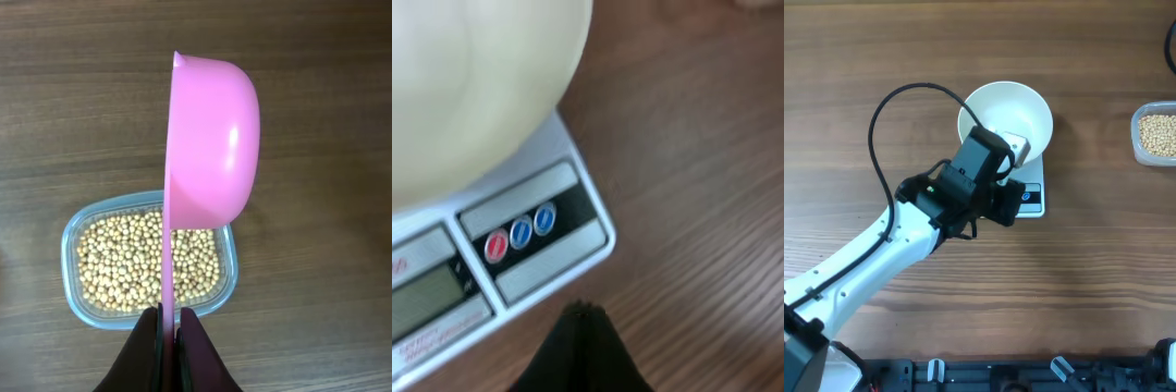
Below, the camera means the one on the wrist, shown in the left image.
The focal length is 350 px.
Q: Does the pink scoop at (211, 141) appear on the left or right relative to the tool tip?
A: right
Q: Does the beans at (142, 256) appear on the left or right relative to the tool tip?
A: left
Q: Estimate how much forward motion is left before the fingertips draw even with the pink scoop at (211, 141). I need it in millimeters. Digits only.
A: 38
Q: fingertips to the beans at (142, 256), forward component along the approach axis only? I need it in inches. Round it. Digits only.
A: 9
